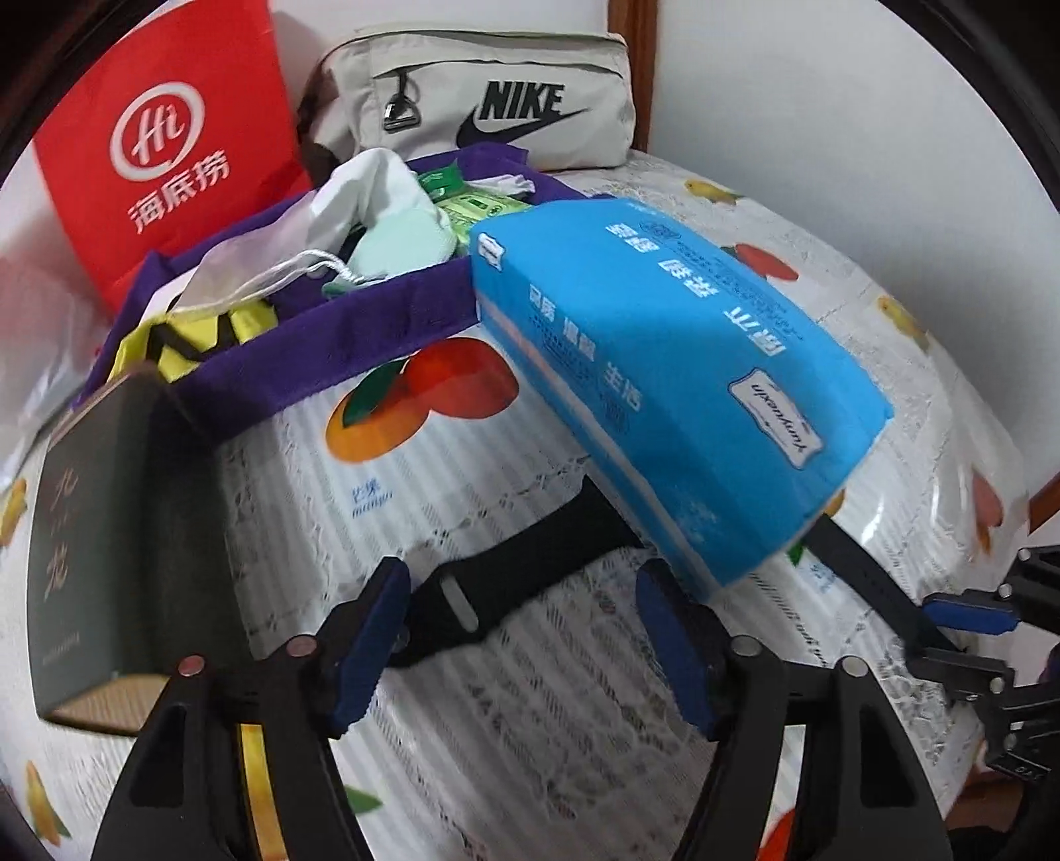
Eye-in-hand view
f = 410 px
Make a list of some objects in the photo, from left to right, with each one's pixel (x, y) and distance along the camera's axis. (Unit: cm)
1. purple fabric storage box: [318, 344], 15.0 cm
2. white drawstring pouch: [375, 187], 18.4 cm
3. green plastic packet: [440, 185], 22.5 cm
4. green plastic packet: [464, 210], 20.6 cm
5. blue tissue pack: [719, 415], 8.8 cm

